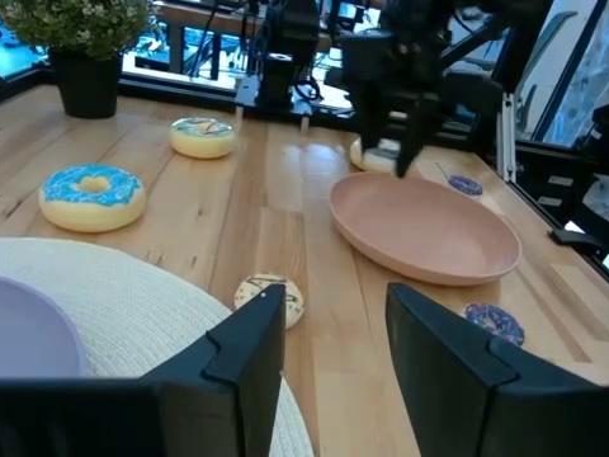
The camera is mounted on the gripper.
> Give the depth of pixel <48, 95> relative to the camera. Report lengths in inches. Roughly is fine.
23 in
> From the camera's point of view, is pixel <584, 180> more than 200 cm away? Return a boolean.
false
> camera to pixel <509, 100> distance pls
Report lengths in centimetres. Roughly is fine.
66 cm
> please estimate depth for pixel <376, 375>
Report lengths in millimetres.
262 mm
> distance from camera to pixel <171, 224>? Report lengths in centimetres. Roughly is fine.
36 cm
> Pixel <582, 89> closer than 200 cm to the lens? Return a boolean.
false
